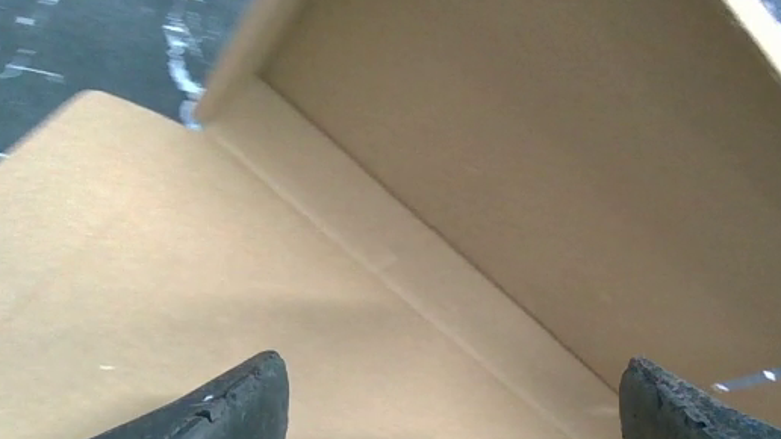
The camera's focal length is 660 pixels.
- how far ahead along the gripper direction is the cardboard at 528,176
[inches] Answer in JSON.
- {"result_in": 2.9}
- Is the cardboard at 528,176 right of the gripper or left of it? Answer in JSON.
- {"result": "right"}
